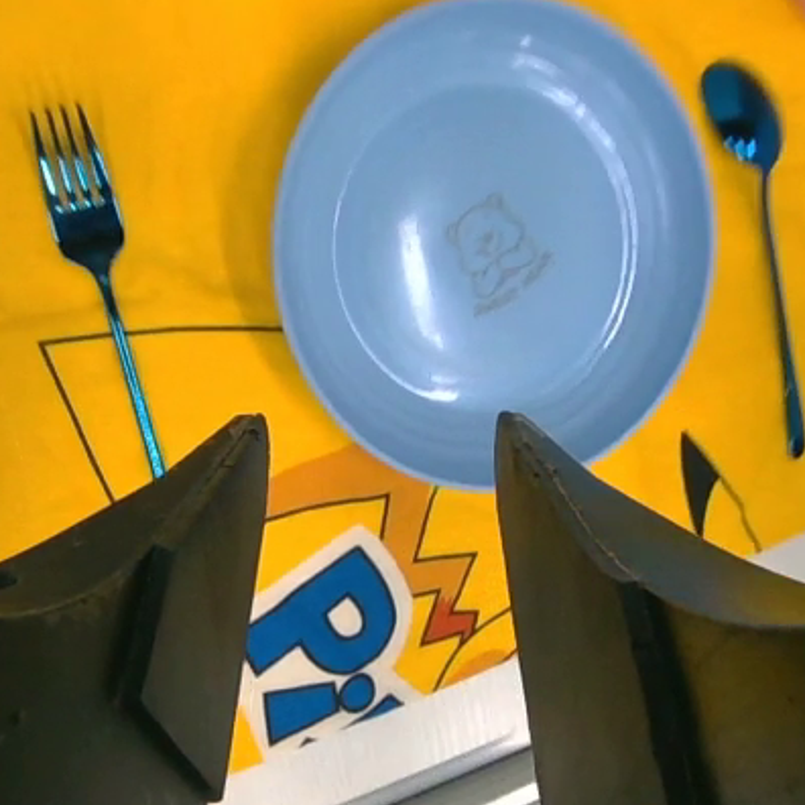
Work out how far the gripper fingertips are from the spoon. (in centimetres)
My estimate: 31.6 cm.
Based on this wrist cam shot, is the fork left of where the TCP is now?
Yep.
Report fingertip-to-plate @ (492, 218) range. (in centimetres)
20.9 cm from the fingertips.
What is the projected distance from the fingertips to the fork along the approach direction (centimetres)?
That'd be 13.7 cm.
